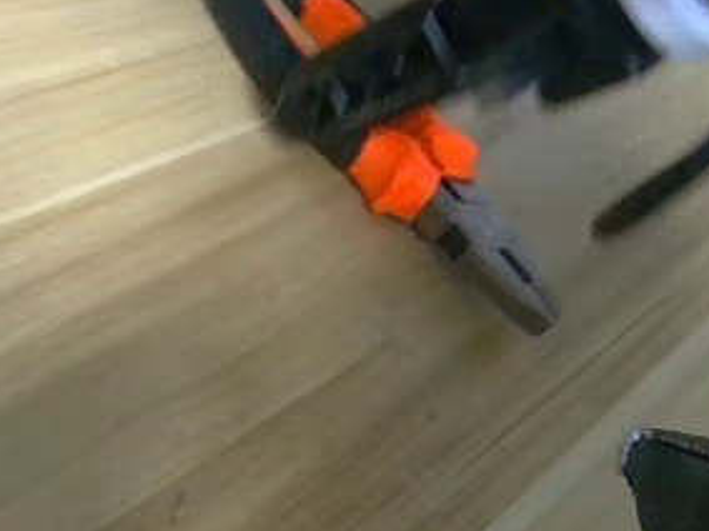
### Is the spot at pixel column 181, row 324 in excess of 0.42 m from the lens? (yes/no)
no

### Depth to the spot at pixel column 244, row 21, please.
0.344 m

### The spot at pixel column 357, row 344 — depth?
0.310 m

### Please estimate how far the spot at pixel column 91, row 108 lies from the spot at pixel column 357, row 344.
0.109 m

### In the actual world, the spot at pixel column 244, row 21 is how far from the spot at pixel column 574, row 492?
0.189 m

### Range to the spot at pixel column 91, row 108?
0.303 m

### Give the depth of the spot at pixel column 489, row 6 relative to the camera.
0.283 m

